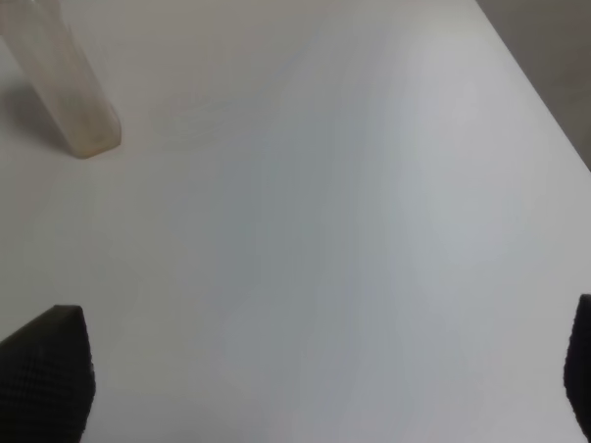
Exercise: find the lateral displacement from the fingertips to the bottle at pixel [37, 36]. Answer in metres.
0.188 m to the left.
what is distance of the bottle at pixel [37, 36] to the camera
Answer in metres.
About 0.403 m.
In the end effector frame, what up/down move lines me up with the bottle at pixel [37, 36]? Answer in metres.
0.029 m up.
